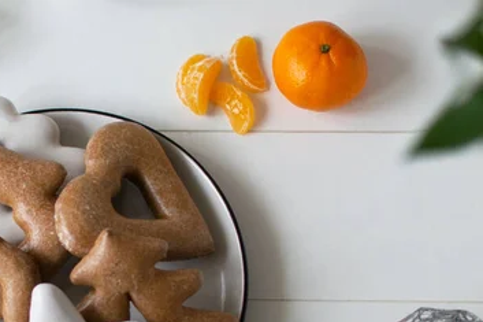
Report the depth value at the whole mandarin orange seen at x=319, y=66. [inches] 32.6 in.
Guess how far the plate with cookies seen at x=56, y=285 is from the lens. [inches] 32.7 in.
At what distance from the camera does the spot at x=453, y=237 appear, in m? 0.840 m.
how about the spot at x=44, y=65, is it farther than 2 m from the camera No.
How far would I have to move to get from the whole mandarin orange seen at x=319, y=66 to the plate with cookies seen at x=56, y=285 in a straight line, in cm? 21.2 cm.
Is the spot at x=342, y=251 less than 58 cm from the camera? No.
